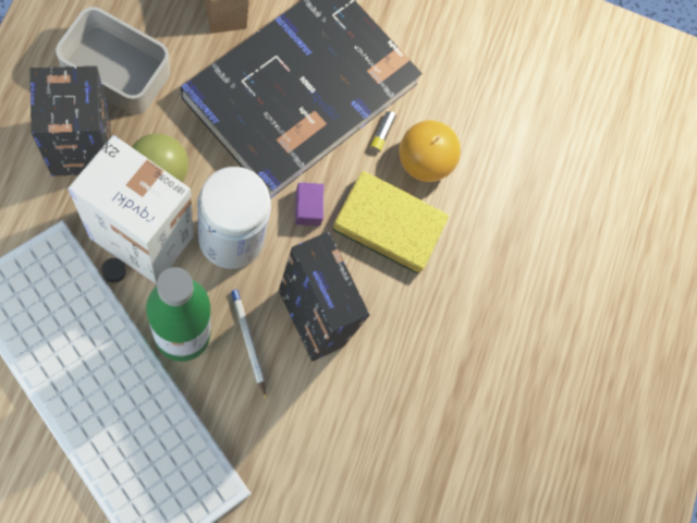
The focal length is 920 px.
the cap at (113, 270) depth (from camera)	987 millimeters
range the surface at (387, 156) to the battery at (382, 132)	29 millimeters
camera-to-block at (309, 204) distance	1026 millimeters
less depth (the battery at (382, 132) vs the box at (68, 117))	The box
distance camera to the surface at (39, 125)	905 millimeters
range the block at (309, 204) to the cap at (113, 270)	226 millimeters
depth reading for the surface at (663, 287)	1093 millimeters
